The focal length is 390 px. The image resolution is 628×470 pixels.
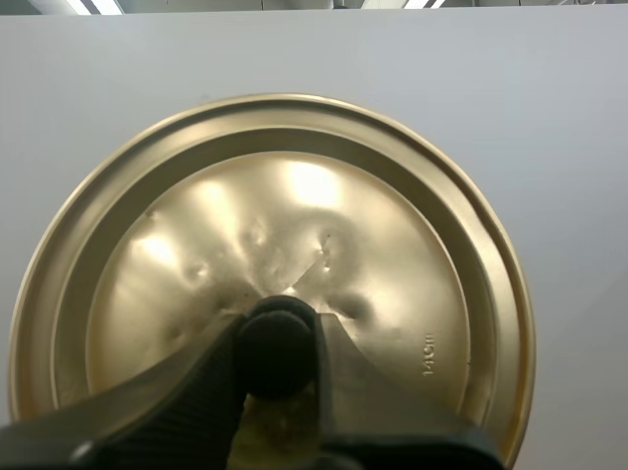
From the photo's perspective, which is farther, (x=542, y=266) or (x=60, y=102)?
(x=542, y=266)

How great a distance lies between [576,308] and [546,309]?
0.142 feet

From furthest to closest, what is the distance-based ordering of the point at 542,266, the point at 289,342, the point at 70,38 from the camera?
1. the point at 542,266
2. the point at 70,38
3. the point at 289,342

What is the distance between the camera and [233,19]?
1.273ft

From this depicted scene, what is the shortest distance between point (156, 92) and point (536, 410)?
0.584 m

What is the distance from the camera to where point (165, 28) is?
1.258 feet

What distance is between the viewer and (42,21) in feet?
1.214

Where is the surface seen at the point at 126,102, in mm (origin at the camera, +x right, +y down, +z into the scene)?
(-186, -131, 382)

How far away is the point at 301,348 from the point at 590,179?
0.495 m

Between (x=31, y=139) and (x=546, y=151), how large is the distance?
55.1cm

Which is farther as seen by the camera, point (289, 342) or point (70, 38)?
point (70, 38)

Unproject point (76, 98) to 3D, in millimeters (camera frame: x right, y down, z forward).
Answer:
(-232, -134, 378)

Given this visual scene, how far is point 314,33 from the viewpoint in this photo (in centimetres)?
39.6

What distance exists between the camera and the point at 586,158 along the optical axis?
452mm

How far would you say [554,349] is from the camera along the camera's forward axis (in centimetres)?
48.1

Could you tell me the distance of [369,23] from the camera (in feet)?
1.319

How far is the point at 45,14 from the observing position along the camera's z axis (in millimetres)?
373
